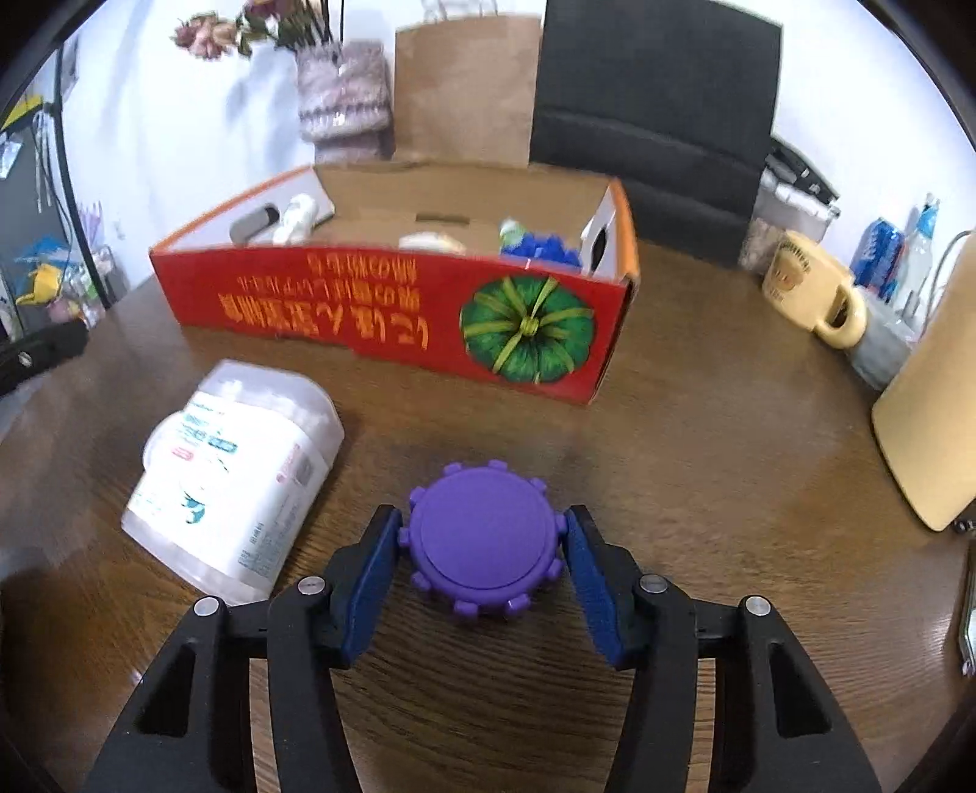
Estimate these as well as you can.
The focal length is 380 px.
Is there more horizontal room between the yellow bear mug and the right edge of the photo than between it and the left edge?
No.
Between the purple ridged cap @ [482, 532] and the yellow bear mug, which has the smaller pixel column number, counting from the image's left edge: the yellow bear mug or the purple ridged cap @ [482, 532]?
The purple ridged cap.
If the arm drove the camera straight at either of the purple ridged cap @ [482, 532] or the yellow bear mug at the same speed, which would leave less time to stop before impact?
The purple ridged cap.
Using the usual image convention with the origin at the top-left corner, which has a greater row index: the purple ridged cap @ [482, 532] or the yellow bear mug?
The purple ridged cap.
